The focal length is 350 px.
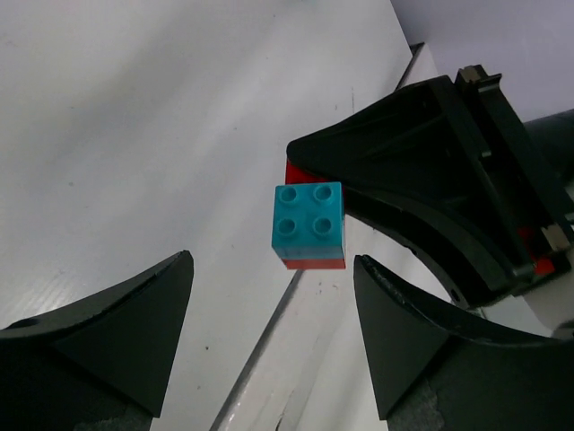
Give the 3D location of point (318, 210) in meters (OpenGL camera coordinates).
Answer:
(0.015, 0.003, -0.161)

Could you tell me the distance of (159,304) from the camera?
11.2 cm

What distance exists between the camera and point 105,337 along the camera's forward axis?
0.080 metres

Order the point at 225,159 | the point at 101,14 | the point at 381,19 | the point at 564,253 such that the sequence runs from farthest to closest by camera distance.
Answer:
the point at 381,19, the point at 225,159, the point at 101,14, the point at 564,253

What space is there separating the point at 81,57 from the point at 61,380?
12.46 inches

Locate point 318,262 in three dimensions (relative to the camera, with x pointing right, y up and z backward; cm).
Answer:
(1.7, -2.2, -17.6)

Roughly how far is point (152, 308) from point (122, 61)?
0.295 metres

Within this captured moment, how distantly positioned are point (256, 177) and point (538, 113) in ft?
2.149

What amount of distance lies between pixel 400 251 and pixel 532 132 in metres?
0.567

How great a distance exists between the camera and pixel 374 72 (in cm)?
60.3

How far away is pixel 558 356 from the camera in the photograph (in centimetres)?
4.2

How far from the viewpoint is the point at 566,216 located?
0.129 meters

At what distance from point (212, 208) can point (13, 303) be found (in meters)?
0.194

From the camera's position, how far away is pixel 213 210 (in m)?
0.394

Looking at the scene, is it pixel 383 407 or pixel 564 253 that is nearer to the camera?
pixel 383 407

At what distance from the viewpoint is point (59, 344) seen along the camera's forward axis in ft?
0.210

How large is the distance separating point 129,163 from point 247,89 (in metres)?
0.170

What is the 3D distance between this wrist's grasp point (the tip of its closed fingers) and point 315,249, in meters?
0.022

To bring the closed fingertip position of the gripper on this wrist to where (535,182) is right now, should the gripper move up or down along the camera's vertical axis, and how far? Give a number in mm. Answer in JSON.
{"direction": "up", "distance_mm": 31}

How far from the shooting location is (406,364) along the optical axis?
0.281 feet

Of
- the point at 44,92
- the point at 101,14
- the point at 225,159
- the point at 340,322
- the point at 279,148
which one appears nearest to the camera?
the point at 44,92

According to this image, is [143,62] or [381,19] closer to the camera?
[143,62]

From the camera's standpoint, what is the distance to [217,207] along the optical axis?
39.7cm

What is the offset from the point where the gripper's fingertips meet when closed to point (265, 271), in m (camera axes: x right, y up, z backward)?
(-0.019, -0.051, -0.301)

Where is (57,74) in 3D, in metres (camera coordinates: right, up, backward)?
(-0.188, 0.118, -0.286)

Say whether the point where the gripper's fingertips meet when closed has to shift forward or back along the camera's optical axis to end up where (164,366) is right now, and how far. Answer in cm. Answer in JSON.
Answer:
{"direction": "back", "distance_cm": 3.1}

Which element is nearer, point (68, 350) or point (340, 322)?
point (68, 350)
